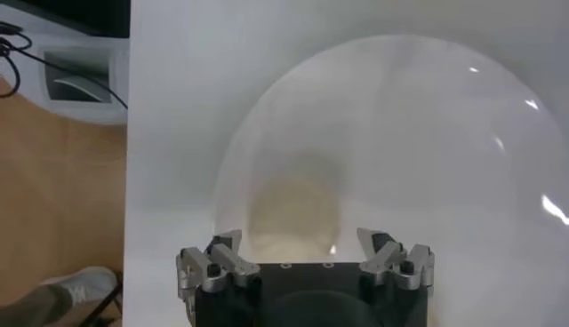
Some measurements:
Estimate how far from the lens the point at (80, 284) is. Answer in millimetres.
960 mm.
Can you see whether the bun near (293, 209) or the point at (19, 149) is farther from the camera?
The point at (19, 149).
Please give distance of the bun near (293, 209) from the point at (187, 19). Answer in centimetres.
19.5 cm.
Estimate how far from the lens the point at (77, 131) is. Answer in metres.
1.000 m.
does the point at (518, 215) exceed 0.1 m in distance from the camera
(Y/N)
Y.
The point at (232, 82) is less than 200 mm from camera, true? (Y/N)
N.
